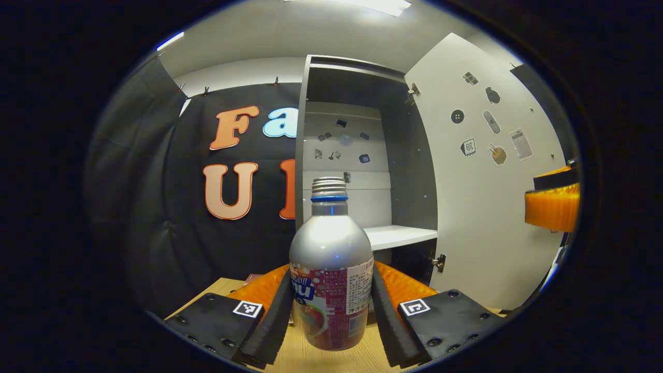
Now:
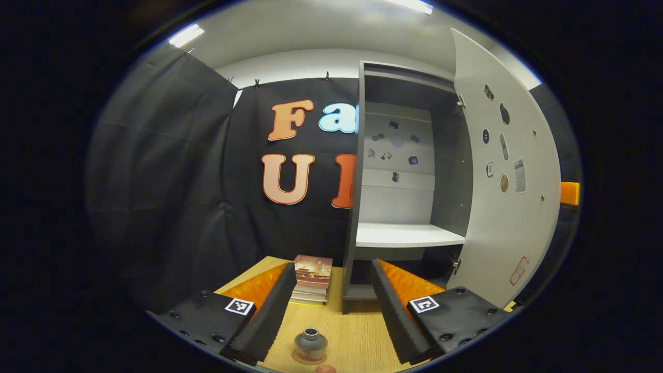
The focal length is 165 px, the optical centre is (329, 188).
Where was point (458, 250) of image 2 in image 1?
[432, 247]
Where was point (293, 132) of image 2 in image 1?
[236, 140]
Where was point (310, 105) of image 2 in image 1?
[255, 111]
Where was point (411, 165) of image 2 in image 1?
[362, 163]
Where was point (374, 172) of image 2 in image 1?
[323, 174]
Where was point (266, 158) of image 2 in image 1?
[207, 169]
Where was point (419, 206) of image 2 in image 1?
[376, 207]
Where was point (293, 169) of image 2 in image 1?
[236, 180]
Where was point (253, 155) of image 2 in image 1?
[194, 167]
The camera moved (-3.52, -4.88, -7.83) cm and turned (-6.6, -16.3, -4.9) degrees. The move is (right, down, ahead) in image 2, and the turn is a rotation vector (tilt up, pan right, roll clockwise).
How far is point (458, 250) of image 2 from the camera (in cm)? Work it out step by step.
Same point in image 1: (432, 247)
Lens distortion: too large to triangulate
Depth: about 36.3 cm
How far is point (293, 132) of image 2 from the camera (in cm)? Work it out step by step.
Same point in image 1: (236, 140)
Lens distortion: too large to triangulate
Depth: about 88.3 cm
